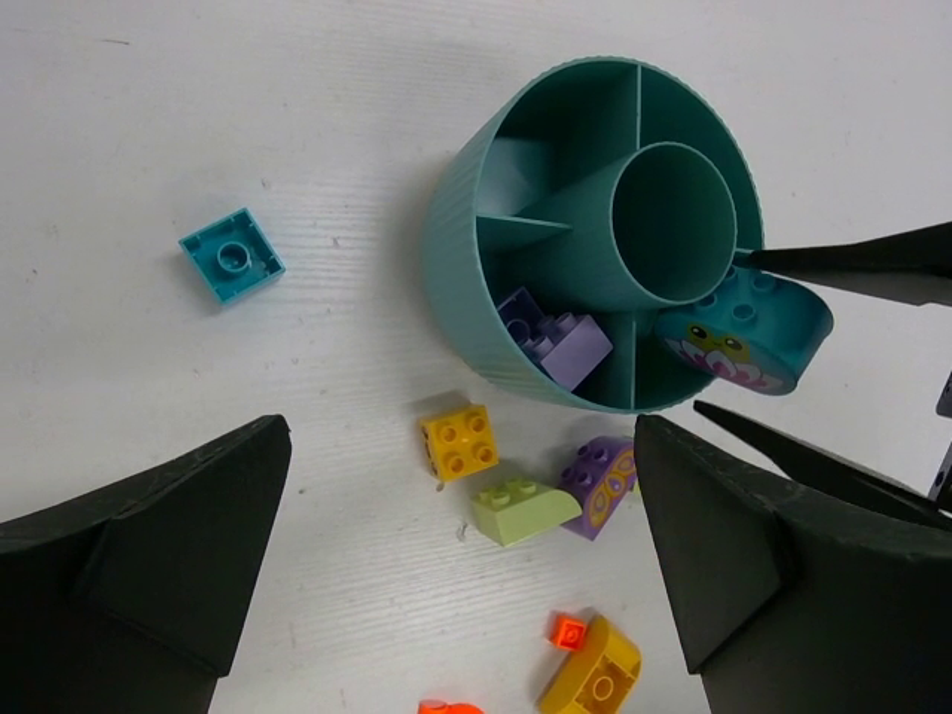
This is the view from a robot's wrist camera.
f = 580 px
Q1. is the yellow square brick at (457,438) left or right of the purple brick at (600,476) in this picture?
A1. left

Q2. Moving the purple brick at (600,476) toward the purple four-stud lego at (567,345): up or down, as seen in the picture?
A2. up

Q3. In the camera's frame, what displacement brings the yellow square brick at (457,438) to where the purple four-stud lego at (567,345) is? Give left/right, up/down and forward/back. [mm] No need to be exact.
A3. right: 48, up: 44 and back: 45

